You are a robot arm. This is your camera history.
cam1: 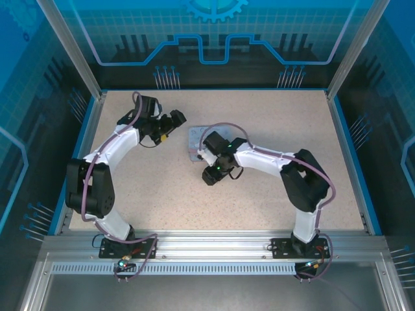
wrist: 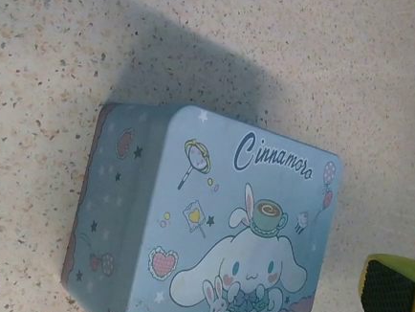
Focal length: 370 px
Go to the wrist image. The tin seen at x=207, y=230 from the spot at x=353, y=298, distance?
~41.0 centimetres

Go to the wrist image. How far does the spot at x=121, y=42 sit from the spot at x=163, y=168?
approx 10.3 centimetres

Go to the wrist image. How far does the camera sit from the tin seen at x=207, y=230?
Looks like 20.2 centimetres.

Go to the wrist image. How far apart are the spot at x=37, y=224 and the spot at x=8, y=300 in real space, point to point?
Straight line: 4.5 centimetres.

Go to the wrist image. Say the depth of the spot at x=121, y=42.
23.1 centimetres or so.

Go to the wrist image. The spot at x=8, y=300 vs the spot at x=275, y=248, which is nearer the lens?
The spot at x=8, y=300 sits closer.

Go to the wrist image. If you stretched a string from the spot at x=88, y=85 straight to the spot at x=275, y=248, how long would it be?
About 15.7 centimetres apart.

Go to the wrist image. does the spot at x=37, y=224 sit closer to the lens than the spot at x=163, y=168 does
No

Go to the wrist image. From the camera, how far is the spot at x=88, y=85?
Maybe 22.0 centimetres.

